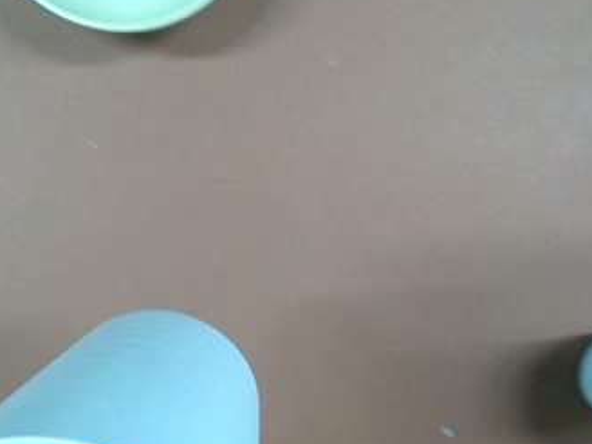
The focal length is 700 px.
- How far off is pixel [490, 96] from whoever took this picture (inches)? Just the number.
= 16.7
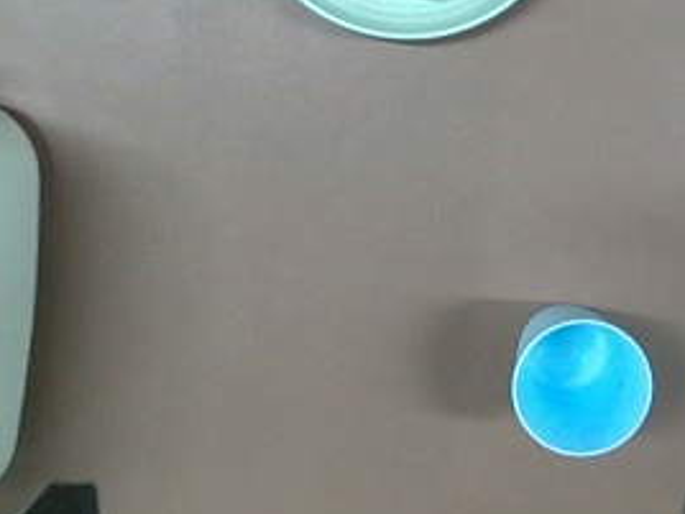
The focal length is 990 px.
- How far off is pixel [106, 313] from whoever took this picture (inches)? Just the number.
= 25.6
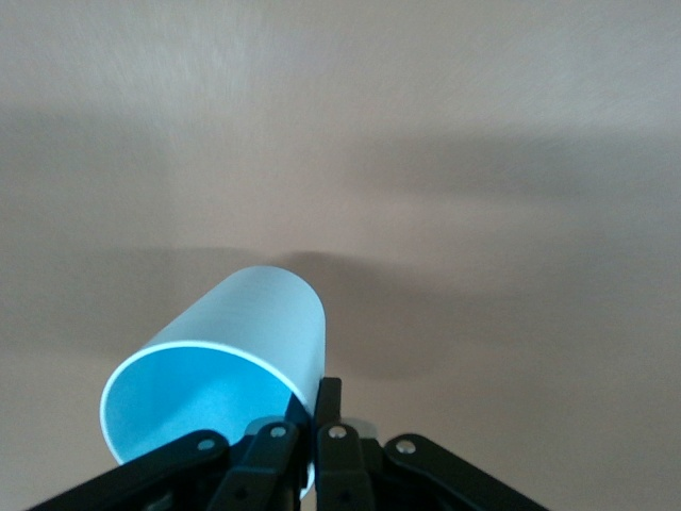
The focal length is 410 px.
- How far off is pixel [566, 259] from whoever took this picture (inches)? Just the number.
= 9.3
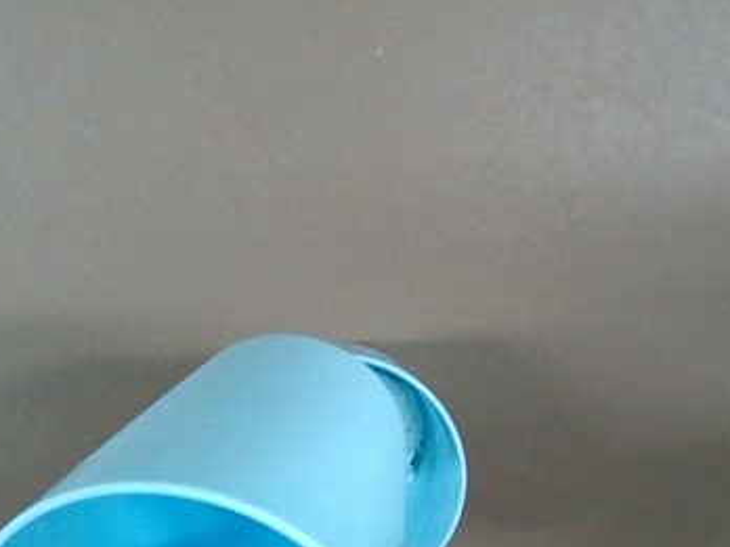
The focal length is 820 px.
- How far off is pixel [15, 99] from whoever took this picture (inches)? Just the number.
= 12.1
